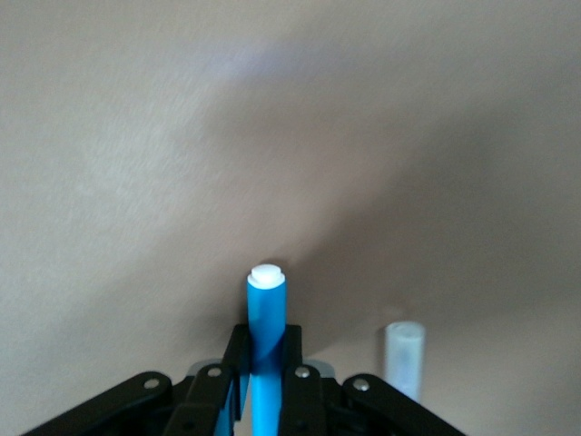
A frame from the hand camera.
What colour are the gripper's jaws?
The gripper's jaws are black.
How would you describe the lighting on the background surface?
Dim and uneven, with soft shadows
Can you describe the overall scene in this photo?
A black gripper reaches in from the bottom edge, with a bright blue cylindrical object with a white tip between its jaws. A pale, translucent-looking cylinder stands to the right, partly hidden by the gripper. The background is a plain greyish-beige surface with soft shadows across it.
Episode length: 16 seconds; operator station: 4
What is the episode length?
16 seconds
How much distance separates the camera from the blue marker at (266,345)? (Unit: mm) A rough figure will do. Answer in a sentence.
The estimated depth of the blue marker at (266,345) from the camera is 145 mm.
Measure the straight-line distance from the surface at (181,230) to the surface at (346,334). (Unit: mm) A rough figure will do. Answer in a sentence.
In the real scene, the surface at (181,230) and the surface at (346,334) are separated by 89 mm, point to point.
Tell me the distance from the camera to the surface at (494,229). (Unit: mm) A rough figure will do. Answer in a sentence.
From the viewpoint of this photo, the surface at (494,229) is 153 mm away.
